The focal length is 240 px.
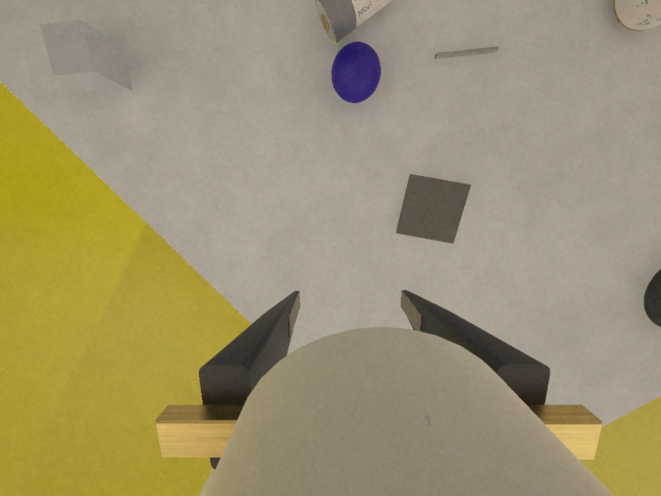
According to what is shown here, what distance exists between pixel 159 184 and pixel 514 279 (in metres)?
0.402

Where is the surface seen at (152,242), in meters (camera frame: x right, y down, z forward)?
(-0.822, -0.028, 1.079)

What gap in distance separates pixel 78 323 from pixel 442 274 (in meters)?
1.732

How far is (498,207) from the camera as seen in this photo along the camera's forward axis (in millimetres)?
243

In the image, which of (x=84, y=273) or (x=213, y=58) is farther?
(x=84, y=273)

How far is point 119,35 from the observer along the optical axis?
0.227 metres

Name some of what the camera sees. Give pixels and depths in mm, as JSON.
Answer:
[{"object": "tile", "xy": [432, 208], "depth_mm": 243}, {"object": "ball", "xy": [356, 72], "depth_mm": 187}]

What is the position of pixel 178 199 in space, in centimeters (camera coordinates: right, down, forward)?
(-16.8, -5.4, 25.9)

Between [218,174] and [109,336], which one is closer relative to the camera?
[218,174]

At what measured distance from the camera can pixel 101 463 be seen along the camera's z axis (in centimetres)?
140.2

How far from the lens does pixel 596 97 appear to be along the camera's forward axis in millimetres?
217

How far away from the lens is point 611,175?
231 mm

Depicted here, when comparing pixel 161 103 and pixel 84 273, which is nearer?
pixel 161 103

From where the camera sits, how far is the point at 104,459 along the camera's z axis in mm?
1393

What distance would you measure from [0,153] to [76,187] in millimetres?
351

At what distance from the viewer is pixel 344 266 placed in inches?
10.44

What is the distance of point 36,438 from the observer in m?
1.386

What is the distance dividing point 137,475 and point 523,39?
236.8 centimetres
